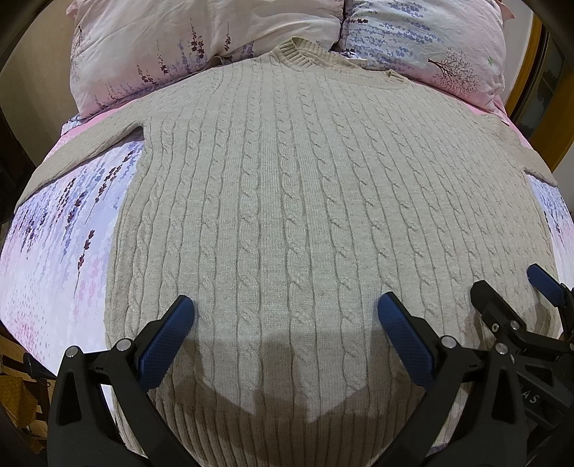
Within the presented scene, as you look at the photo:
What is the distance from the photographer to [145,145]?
0.559ft

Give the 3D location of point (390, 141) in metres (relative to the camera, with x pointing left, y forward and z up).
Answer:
(-0.097, 0.176, 0.085)

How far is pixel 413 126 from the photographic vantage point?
0.643 ft

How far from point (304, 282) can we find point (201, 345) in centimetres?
6.4

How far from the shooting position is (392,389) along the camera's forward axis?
84 millimetres

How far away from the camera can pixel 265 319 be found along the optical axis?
105mm

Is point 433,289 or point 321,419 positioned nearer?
point 321,419

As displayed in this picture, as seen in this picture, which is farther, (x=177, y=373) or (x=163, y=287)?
(x=163, y=287)

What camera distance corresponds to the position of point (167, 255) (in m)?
0.120

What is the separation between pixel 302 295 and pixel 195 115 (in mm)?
202

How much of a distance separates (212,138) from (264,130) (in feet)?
0.150

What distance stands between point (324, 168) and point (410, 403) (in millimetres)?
162

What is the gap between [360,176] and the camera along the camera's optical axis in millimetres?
151

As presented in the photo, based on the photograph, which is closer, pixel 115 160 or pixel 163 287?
pixel 163 287

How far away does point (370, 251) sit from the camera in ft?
0.401

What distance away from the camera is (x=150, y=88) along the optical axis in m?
0.279

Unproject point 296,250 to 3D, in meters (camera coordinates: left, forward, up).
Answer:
(-0.006, 0.123, -0.009)

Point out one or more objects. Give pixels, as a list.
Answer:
- beige cable-knit sweater (287,187)
